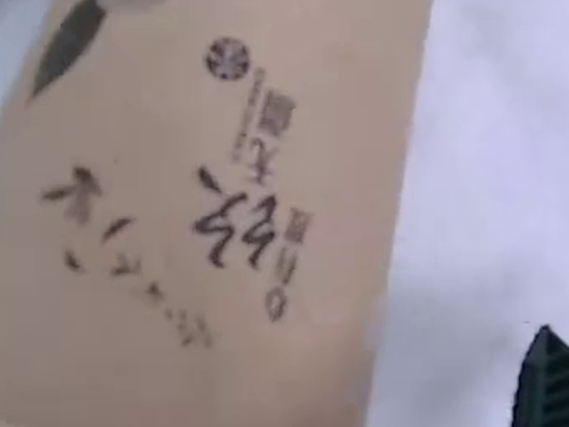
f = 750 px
Find the difference in distance from the camera, the surface at x=554, y=260 versus the paper cup at x=201, y=149. (in inches)

1.4 inches

Is the surface at x=481, y=287 at less than 2.3 inches from the camera? (Y/N)

N

Which is nearer to the camera, would you say: the surface at x=558, y=72 or the surface at x=62, y=263?

the surface at x=62, y=263

